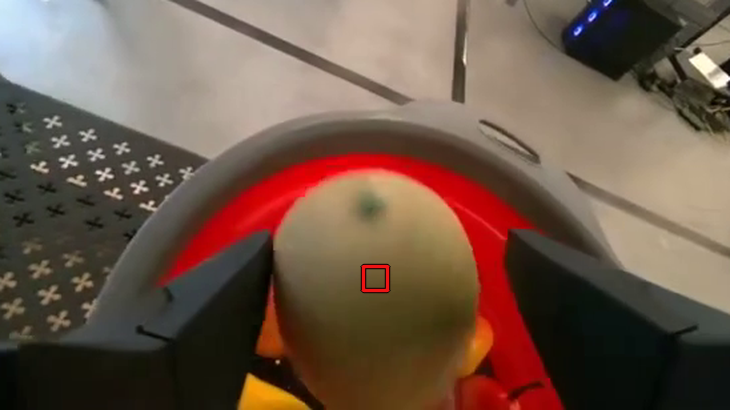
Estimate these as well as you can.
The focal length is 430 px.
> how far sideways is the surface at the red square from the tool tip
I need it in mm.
left: 7
